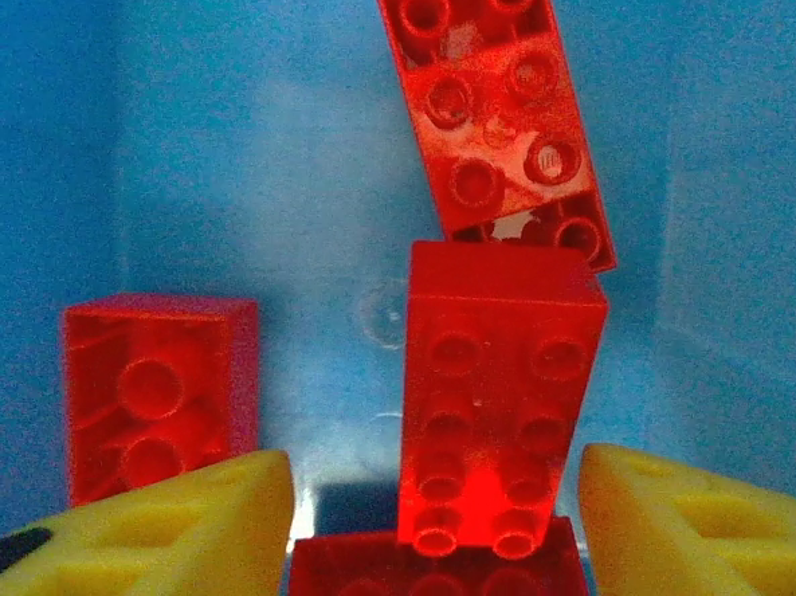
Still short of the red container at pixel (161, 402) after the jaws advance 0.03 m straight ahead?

Nope.

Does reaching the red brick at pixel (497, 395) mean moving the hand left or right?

Right.

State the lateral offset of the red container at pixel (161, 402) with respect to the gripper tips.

Left by 5.5 cm.

